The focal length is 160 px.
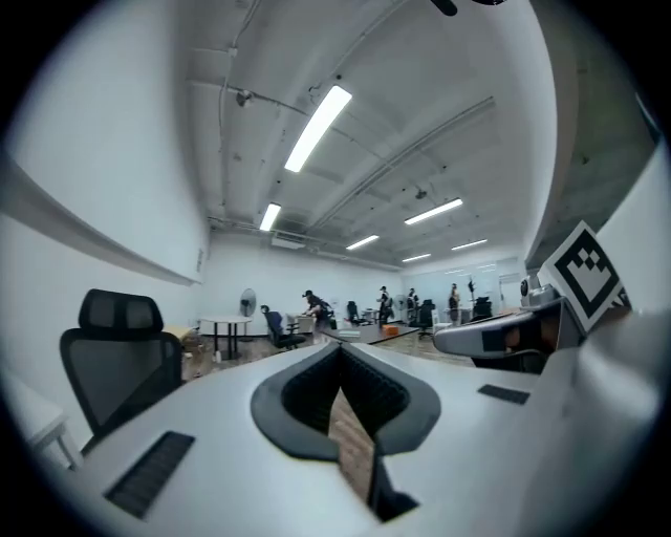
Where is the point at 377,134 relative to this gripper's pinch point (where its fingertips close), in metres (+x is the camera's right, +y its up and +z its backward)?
(0.561, 1.813, -1.595)

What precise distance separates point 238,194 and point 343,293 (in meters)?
4.315

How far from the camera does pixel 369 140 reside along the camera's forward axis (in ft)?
5.925

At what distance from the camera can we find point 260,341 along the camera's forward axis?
11.261 feet

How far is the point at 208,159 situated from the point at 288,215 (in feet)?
7.397

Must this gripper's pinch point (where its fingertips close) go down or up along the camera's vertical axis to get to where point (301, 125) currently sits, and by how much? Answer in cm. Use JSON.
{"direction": "up", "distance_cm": 174.4}

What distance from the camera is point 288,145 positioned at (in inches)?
69.15

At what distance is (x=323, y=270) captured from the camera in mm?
5265

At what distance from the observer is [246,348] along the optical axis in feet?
9.297

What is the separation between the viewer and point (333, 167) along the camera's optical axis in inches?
93.24

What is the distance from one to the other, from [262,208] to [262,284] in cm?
203.3

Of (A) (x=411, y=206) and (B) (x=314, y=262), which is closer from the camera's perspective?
(A) (x=411, y=206)

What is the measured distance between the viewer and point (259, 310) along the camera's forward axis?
12.795ft

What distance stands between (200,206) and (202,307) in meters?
2.378

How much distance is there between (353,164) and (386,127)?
31.66 inches

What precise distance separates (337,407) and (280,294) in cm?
347.8

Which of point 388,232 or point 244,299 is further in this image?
point 388,232

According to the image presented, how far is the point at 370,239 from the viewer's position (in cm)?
385.5

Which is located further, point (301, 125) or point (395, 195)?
point (395, 195)

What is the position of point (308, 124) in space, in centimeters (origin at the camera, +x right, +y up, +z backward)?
(-24.8, 134.5, -118.0)

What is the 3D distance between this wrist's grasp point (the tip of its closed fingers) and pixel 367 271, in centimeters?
637.5

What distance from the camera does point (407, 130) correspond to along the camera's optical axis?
1589 millimetres

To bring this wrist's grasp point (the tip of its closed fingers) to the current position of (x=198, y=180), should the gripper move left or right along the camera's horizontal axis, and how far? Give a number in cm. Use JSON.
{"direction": "left", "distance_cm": 225.9}

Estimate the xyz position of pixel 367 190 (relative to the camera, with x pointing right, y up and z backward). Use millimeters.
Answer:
(656, 1556, -2993)

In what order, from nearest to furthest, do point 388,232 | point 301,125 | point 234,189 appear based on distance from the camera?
point 301,125 → point 234,189 → point 388,232

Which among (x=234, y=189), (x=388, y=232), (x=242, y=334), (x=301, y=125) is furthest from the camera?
(x=388, y=232)

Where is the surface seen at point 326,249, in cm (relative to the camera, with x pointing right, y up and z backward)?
(-26.8, 55.9, -492.3)
